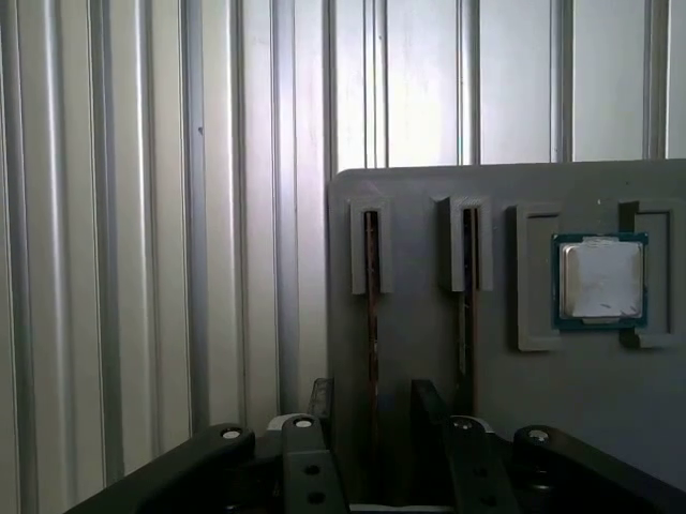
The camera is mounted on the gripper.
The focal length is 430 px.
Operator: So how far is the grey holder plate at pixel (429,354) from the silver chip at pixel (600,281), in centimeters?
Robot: 7 centimeters
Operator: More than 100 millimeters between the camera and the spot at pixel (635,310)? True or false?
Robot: True
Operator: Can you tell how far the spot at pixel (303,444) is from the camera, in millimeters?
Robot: 100 millimeters
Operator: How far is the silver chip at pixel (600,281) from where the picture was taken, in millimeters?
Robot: 160 millimeters
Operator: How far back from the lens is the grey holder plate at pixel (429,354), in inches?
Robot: 7 inches
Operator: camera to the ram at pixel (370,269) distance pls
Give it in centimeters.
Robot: 16 centimeters
